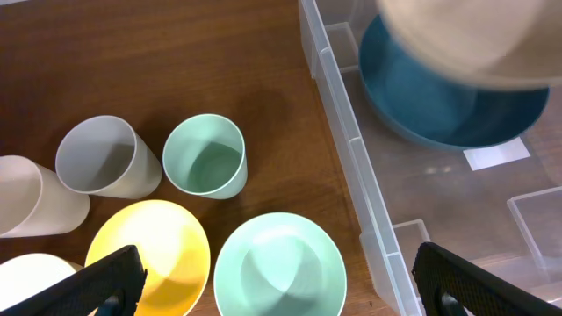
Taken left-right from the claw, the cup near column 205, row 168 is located 0.090 metres to the left.
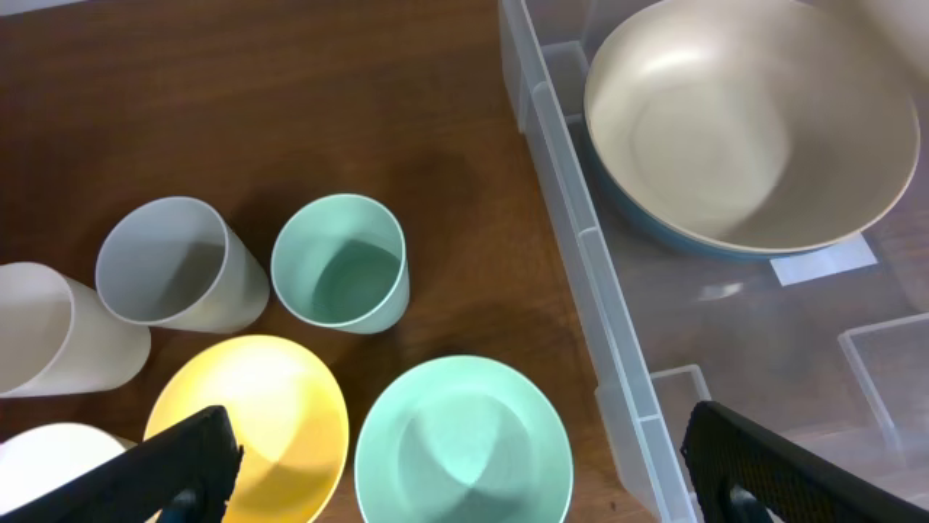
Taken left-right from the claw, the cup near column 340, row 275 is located 0.090 metres to the left.
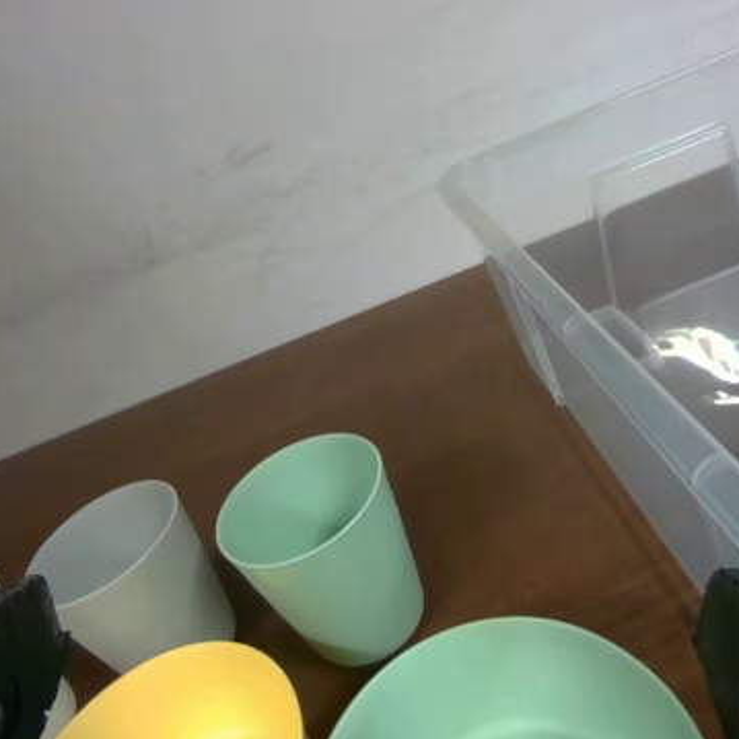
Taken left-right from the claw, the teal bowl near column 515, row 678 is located 0.047 metres to the right.
